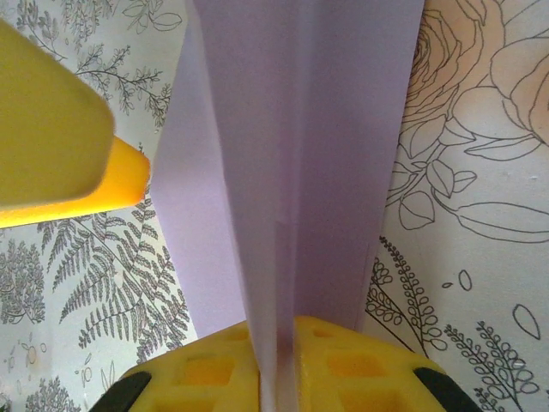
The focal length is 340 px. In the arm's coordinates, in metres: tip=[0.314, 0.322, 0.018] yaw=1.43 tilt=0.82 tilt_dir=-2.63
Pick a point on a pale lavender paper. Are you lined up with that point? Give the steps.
Pale lavender paper: at (292, 172)
Spot straight below the gripper: (281, 333)
Offset right in the image ≈ 0.004 m
Offset up in the image ≈ 0.046 m
Image right, in the arm's axes = (cos(yaw), sin(yaw)) = (cos(1.43), sin(1.43)) = (0.140, 0.990)
Image up, in the arm's axes = (-sin(yaw), cos(yaw)) = (-0.990, 0.140)
Move = offset right × image right + offset up × image up = 0.004 × (0.140, 0.990) + 0.046 × (-0.990, 0.140) = (-0.045, 0.010) m
New position = tip + move = (0.314, 0.322) + (-0.045, 0.010) = (0.269, 0.332) m
Distance to move = √((-0.045)² + 0.010²) = 0.046 m
Lined up (within 0.02 m)? 0.046 ≥ 0.02, so no
